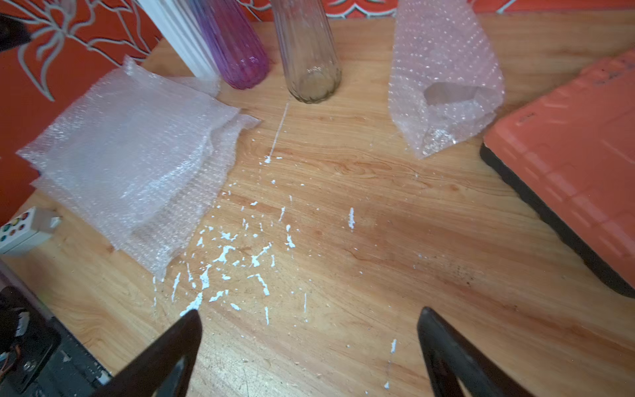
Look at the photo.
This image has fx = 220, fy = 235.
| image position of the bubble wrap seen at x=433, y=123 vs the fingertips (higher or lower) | higher |
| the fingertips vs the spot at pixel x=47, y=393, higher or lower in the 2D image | higher |
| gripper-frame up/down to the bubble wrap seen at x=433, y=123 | 4 centimeters up |
